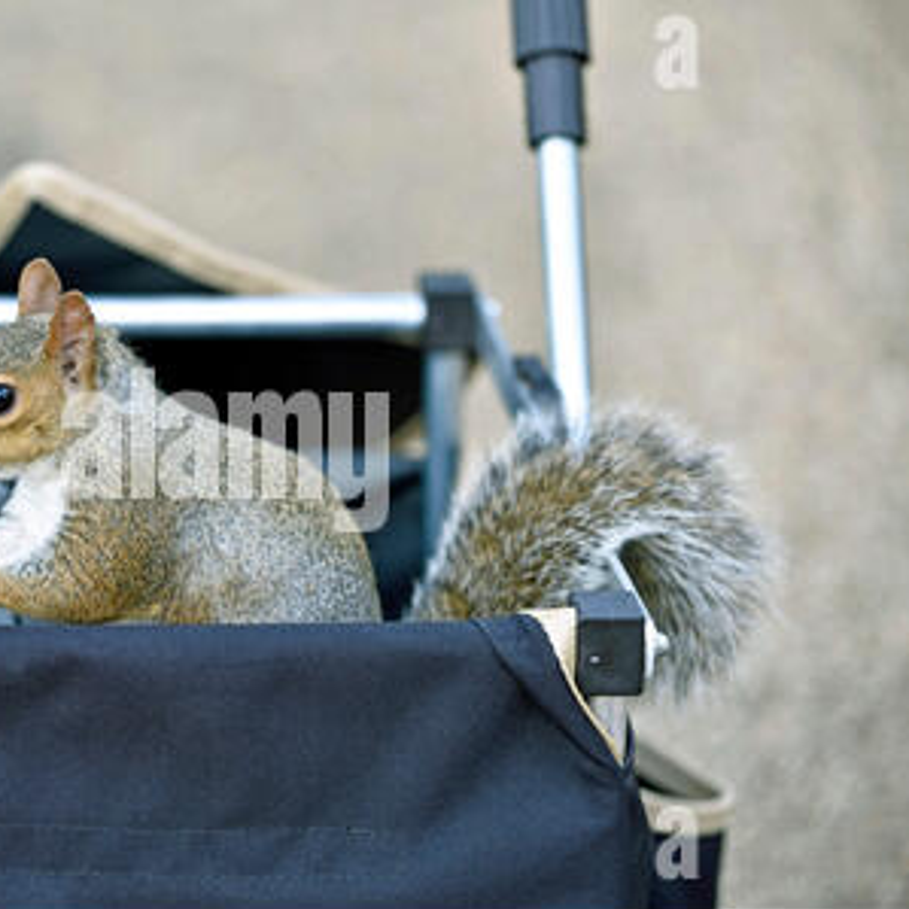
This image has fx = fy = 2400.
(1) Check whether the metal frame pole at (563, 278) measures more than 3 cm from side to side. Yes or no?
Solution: No.
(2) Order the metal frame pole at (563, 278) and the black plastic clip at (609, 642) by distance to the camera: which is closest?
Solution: Looks like the black plastic clip.
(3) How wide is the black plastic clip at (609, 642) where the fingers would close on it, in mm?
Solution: Probably around 23 mm.
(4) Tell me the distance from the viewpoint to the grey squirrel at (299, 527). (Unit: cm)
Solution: Approximately 94.6 cm.
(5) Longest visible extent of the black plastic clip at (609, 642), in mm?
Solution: 35 mm, roughly.
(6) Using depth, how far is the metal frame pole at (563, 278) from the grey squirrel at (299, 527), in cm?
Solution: Estimated: 22.6 cm.
